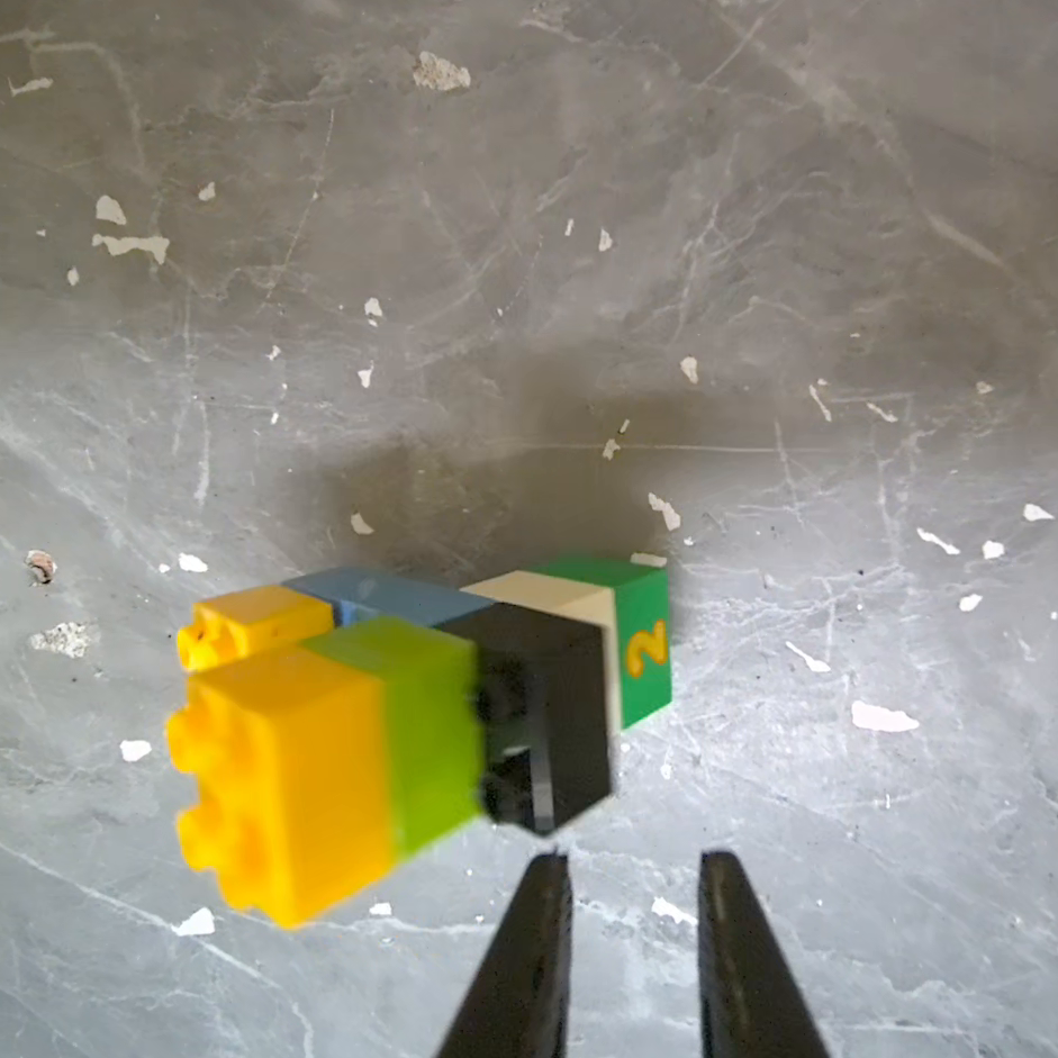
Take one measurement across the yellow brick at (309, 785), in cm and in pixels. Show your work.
Actual span ≈ 3.3 cm
Endpoints: (199, 795), (388, 779)
Apparent span = √((388 − 199)² + (795 − 779)²) = 190 px
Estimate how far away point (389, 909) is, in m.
0.23
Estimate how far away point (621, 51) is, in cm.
19.0
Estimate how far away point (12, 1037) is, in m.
0.25
